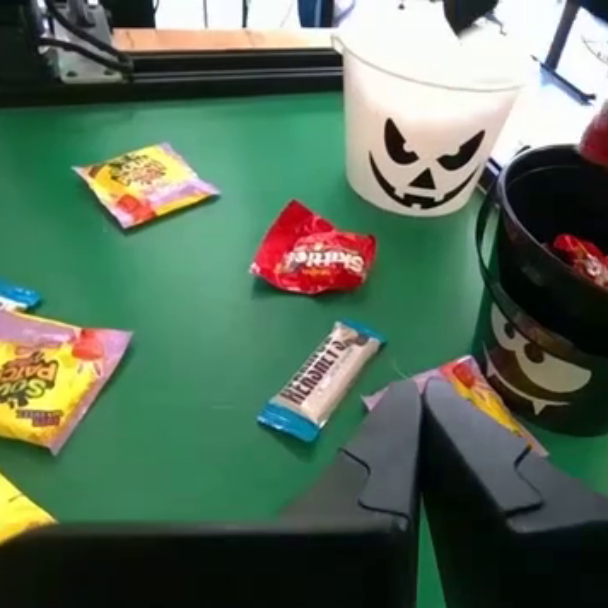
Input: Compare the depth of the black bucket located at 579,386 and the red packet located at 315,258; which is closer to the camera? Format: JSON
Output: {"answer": "black bucket"}
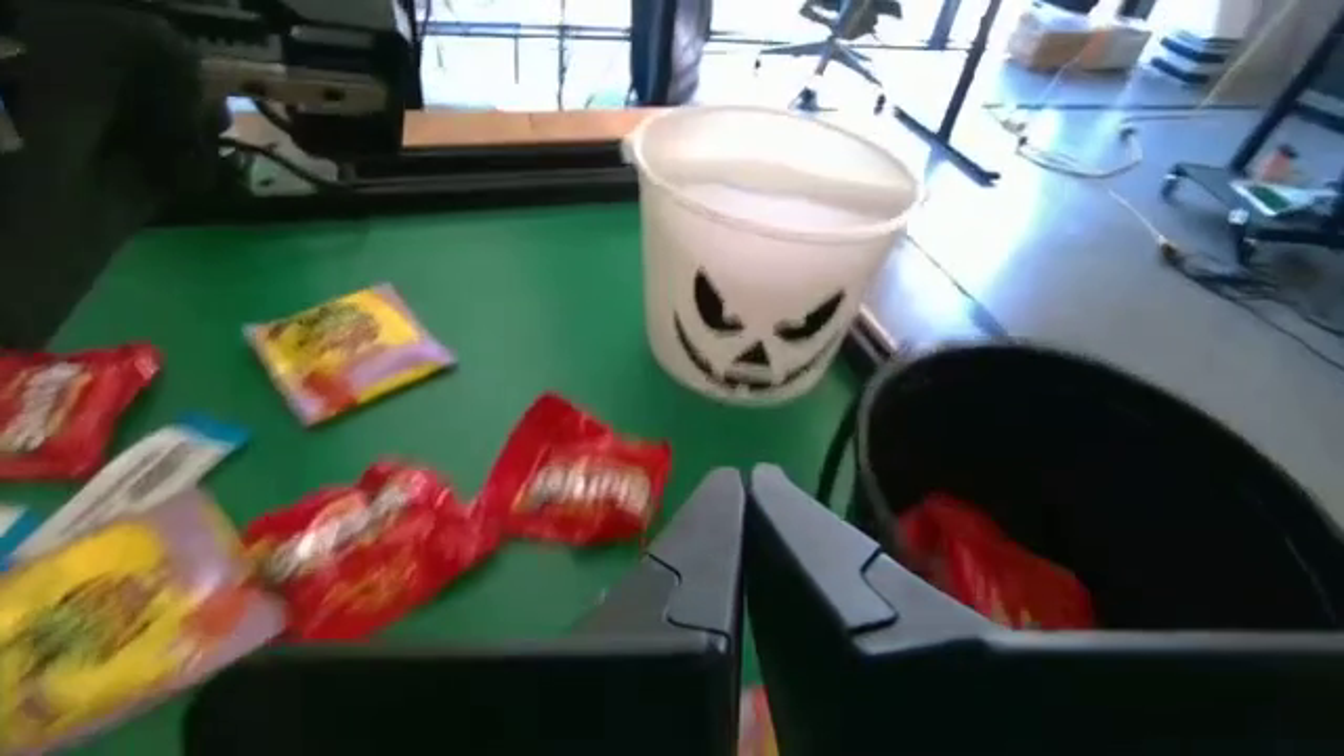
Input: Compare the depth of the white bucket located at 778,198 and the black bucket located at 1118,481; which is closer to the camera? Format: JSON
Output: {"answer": "black bucket"}
